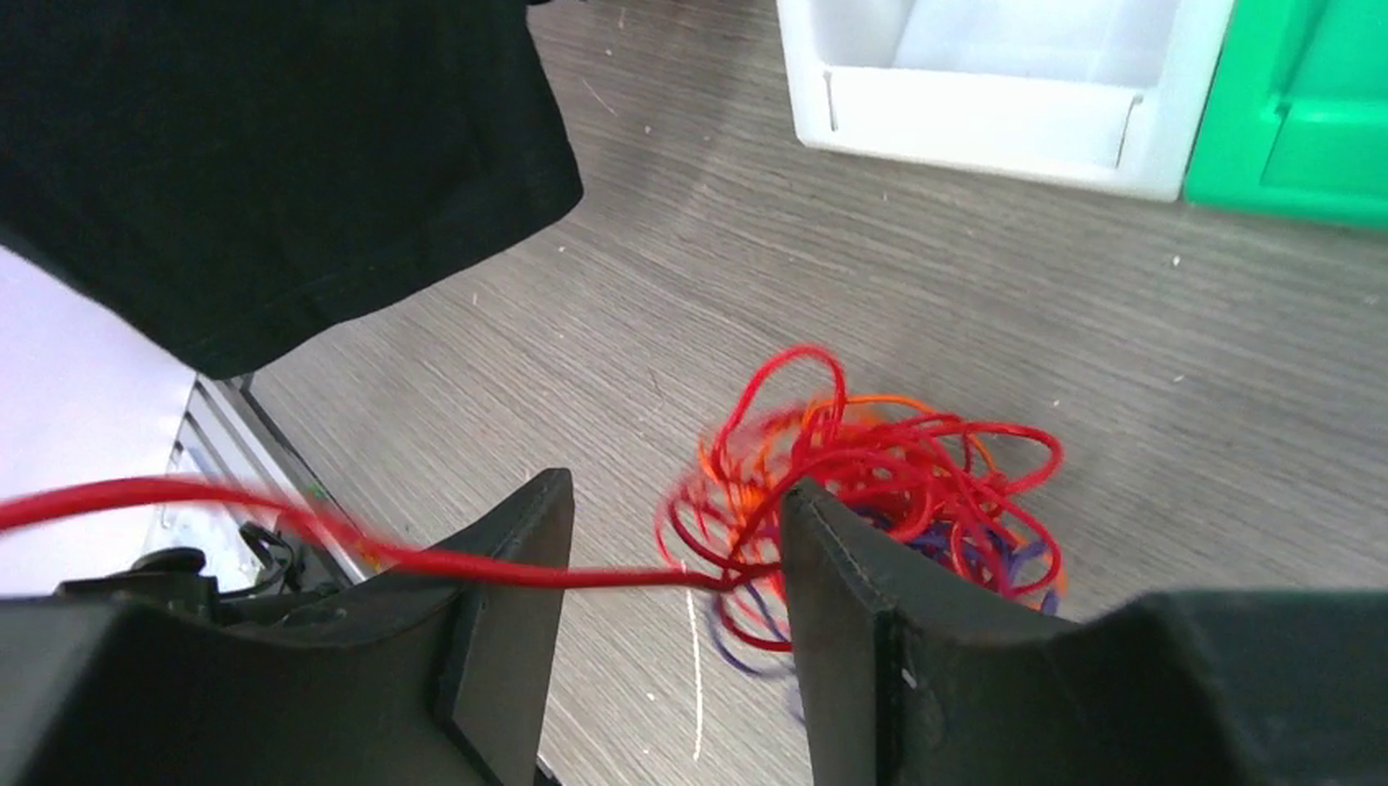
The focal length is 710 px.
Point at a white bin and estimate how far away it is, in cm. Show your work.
Location: (1048, 90)
Edge pixels: (793, 99), (1203, 99)
Apparent span = 1203 - 793 = 410 px
Real span ≈ 11.8 cm
Distance = focal length × real span / apparent span = 710 × 11.8 / 410 = 20.4 cm
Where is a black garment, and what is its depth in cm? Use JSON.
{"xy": [277, 156], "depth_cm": 20.5}
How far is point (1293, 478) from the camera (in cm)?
18.9
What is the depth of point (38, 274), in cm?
50.5
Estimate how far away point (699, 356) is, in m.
0.307
